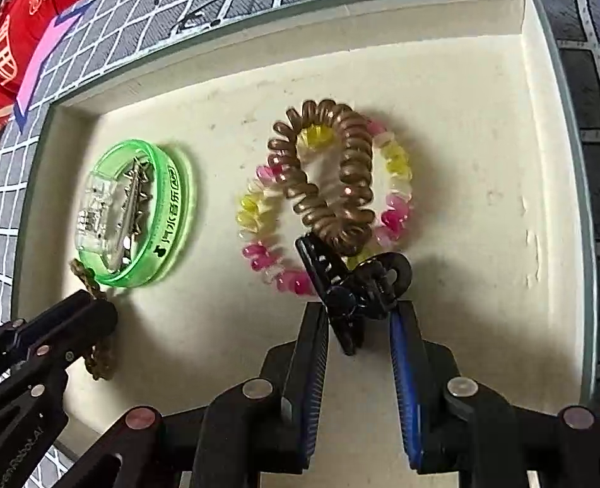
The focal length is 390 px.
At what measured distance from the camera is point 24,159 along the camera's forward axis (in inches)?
11.68

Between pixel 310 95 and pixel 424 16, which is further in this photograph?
pixel 310 95

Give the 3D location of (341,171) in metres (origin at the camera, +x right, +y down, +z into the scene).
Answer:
(0.013, -0.023, 0.122)

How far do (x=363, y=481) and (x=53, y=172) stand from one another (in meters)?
0.256

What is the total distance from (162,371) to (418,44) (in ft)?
0.615

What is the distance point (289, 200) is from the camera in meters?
0.153

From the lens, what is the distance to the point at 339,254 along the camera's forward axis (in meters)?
0.127

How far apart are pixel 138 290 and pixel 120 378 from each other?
5.0 cm

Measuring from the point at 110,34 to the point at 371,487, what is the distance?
356 millimetres

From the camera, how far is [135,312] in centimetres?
18.4

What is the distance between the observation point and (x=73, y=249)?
221 mm

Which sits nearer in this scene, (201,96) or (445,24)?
(445,24)

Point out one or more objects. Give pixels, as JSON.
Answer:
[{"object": "bead bracelet", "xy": [266, 257]}, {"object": "coil hair tie", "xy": [342, 172]}]

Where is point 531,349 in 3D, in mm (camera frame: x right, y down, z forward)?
(75, 36, 108)

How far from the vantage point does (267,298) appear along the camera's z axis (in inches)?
5.97

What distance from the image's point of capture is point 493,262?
0.118 meters

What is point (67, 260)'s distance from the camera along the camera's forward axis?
0.223 m

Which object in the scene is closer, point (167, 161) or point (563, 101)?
point (563, 101)
